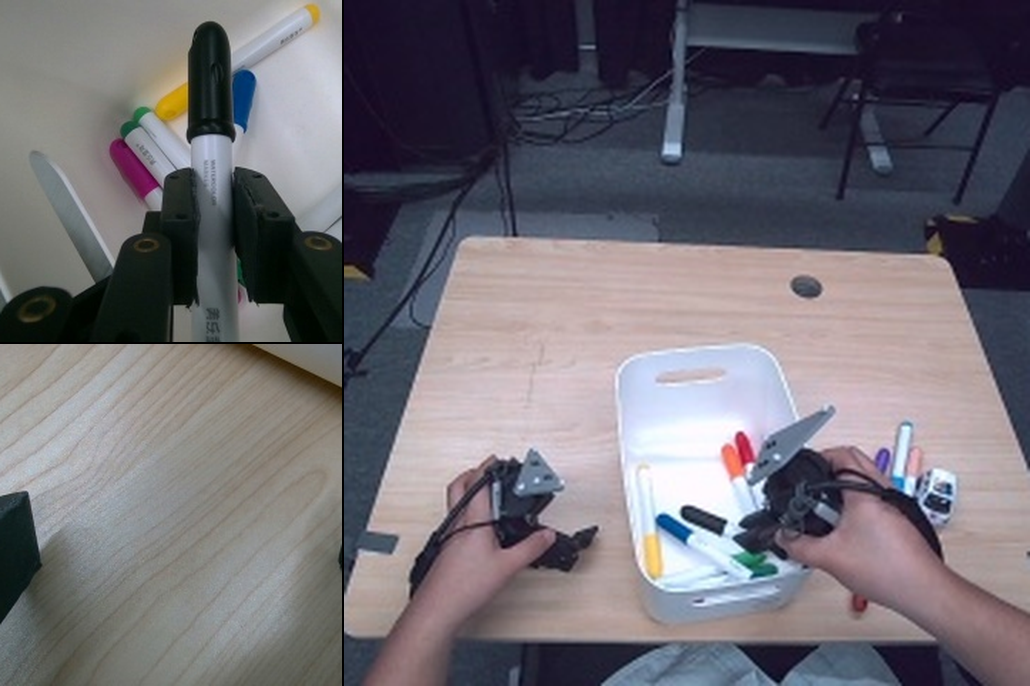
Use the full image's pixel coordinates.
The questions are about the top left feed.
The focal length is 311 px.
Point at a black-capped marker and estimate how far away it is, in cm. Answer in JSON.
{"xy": [211, 86], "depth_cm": 11.2}
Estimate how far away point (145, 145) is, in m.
0.21
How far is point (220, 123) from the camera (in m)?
0.11
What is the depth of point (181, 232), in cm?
7.5
